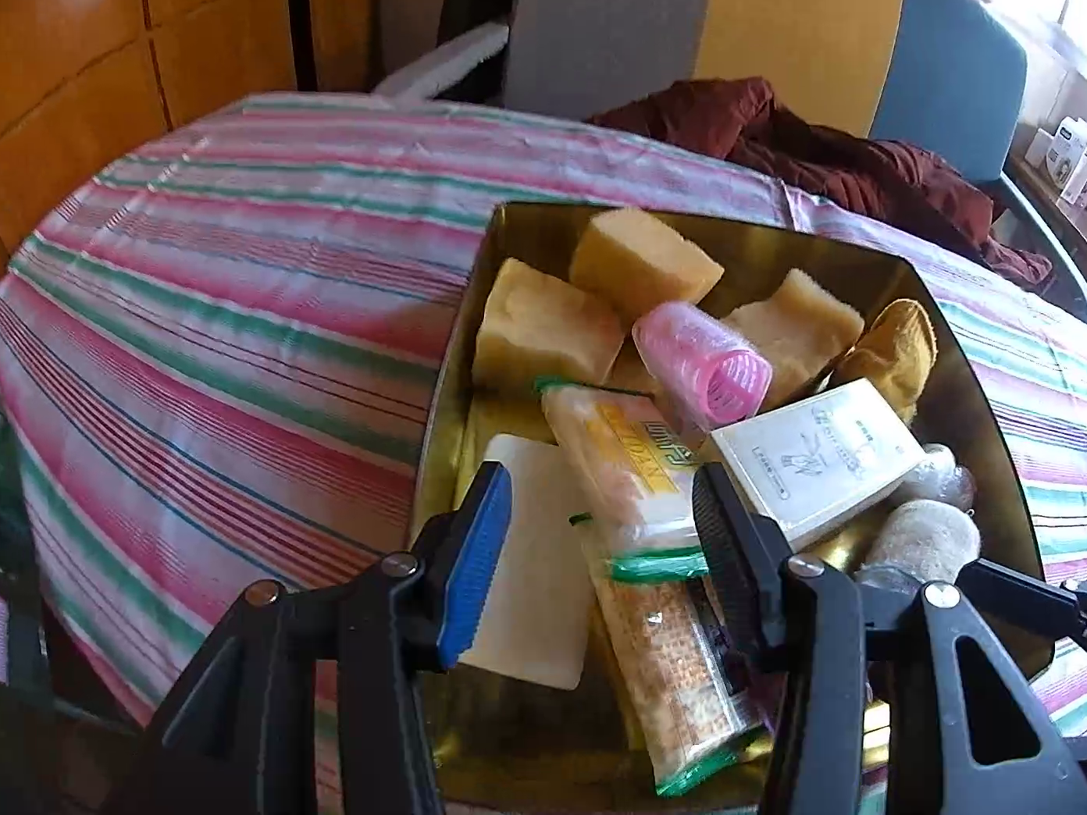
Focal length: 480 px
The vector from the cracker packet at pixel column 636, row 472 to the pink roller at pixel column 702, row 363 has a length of 2.0 in.
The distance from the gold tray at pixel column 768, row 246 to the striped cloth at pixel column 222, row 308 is 14.5 in.
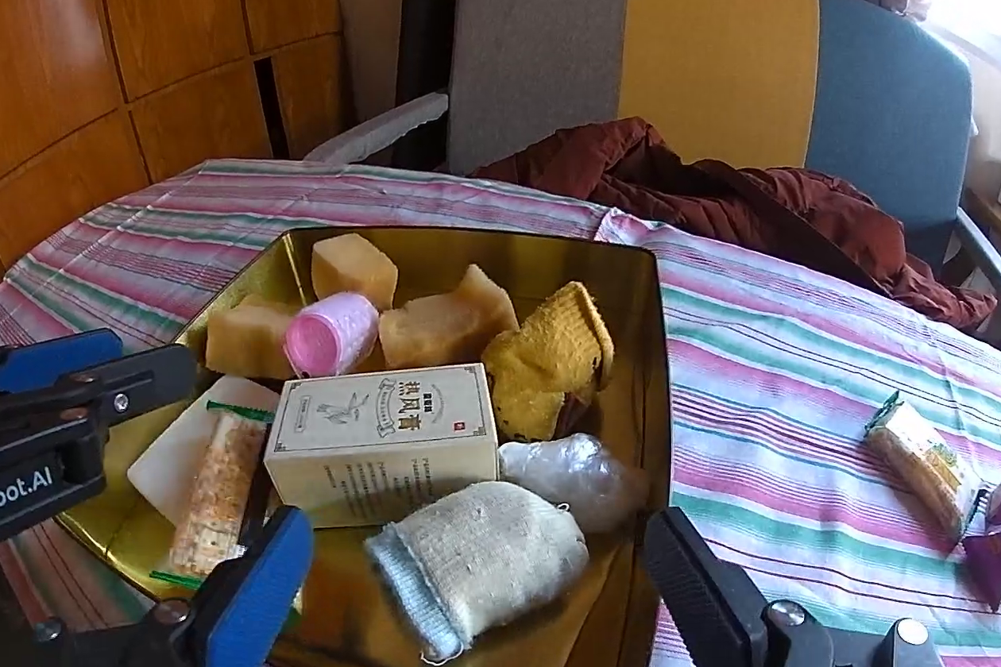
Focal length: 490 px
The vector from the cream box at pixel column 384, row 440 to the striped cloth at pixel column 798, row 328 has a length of 12.6 in.
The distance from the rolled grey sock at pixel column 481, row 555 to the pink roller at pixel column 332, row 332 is 5.4 in.
